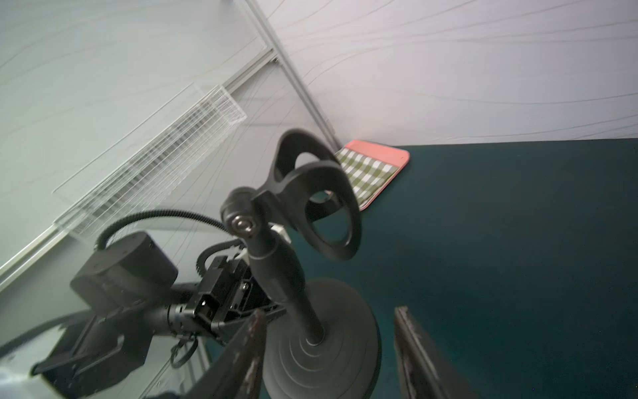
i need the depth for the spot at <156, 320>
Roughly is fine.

Approximately 0.26 m.

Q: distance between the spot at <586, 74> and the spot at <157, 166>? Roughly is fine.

Approximately 0.86 m.

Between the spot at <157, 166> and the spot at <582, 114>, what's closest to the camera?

The spot at <582, 114>.

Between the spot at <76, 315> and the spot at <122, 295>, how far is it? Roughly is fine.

Approximately 0.08 m.

